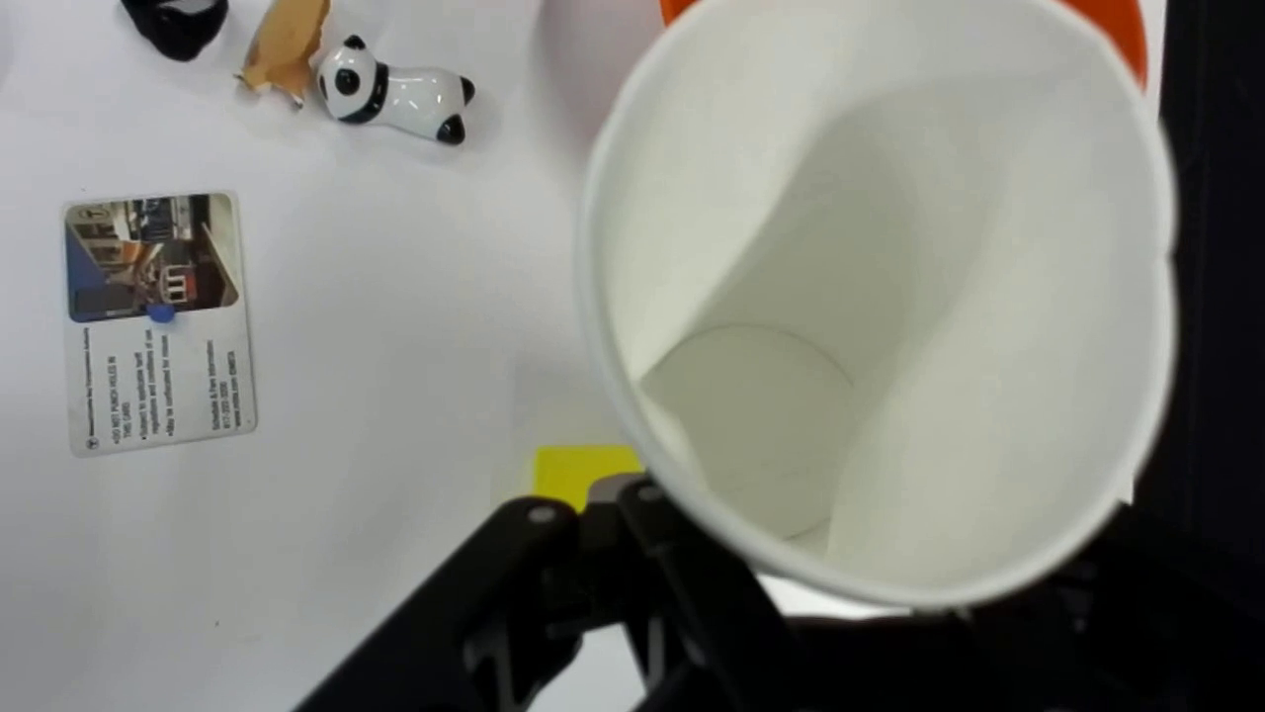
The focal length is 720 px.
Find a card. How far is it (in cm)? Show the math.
Position in the image: (160, 379)
Endpoints: (142, 198), (164, 443)
Size in pixels = √((164 − 142)² + (443 − 198)²) = 246 px
Physical size ≈ 8.2 cm
Depth = focal length × physical size ÷ size in pixels = 720 × 8.2 ÷ 246 = 24.0 cm
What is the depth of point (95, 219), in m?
0.236
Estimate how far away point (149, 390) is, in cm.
22.9
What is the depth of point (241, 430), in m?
0.231
